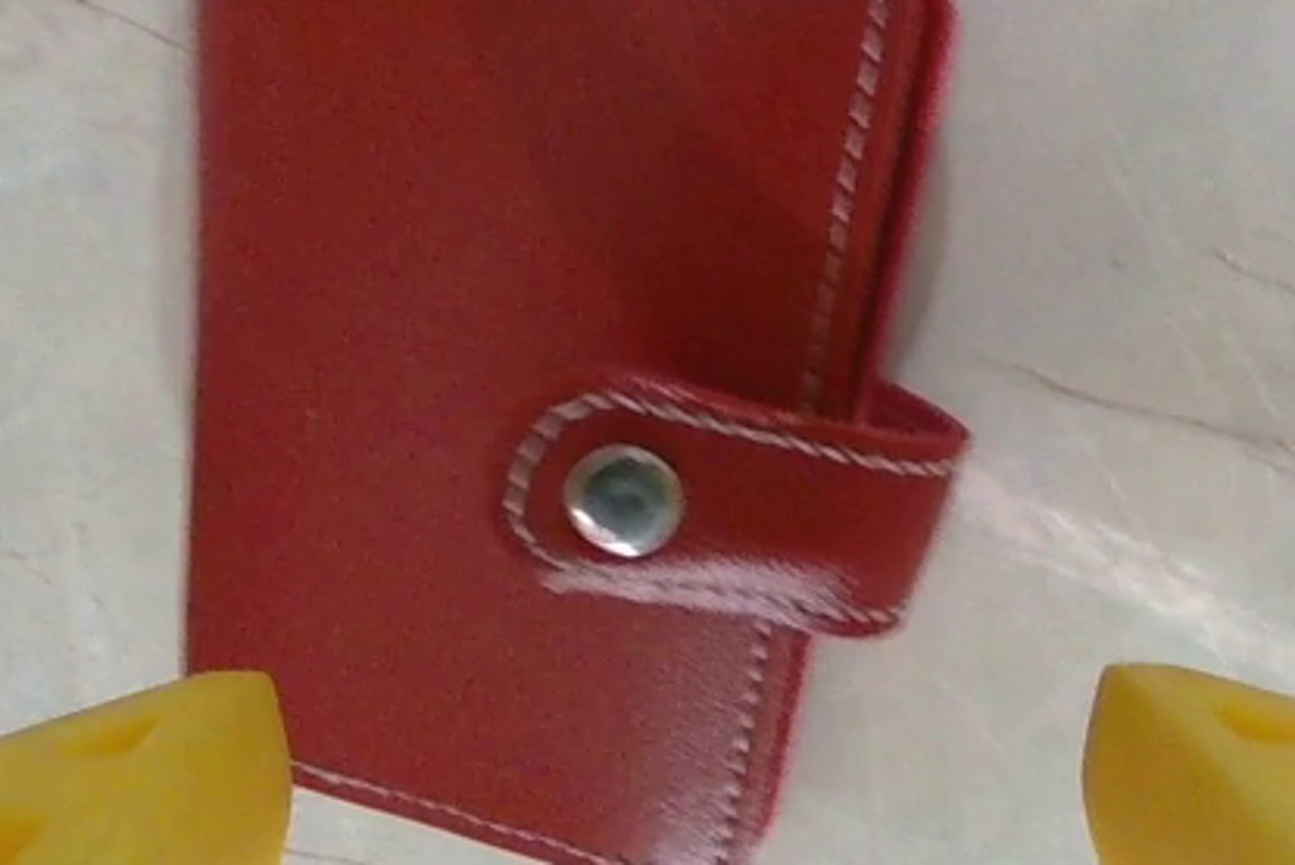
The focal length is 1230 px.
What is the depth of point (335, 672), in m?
0.140
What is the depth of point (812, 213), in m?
0.111
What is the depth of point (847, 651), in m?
0.139
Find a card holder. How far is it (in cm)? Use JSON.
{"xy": [557, 451], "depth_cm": 10.8}
